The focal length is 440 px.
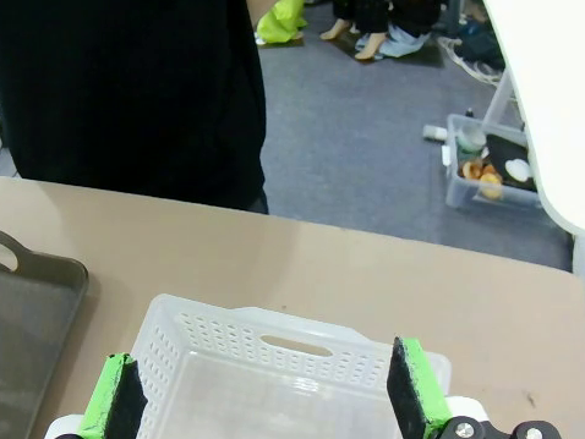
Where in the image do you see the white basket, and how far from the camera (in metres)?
(269,356), 0.328 metres

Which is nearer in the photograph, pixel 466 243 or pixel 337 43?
pixel 466 243

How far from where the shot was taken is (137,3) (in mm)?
347

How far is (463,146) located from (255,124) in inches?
48.93

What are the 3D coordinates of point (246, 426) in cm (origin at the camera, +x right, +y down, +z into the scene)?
(-3.4, 16.0, 31.6)

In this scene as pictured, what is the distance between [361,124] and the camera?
1.854 metres

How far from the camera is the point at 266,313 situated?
29.6cm

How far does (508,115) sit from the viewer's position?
186.2 centimetres

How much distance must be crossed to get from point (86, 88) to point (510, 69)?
23.37 inches

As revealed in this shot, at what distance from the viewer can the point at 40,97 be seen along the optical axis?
15.60 inches

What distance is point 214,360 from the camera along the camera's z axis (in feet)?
1.144

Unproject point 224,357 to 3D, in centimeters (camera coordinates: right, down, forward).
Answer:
(-5.5, 11.3, 34.7)

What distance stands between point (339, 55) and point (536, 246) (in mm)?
1334

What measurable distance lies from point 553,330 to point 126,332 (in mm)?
396

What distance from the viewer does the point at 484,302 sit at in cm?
38.2

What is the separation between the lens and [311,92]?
6.483ft

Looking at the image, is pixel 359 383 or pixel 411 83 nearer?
pixel 359 383
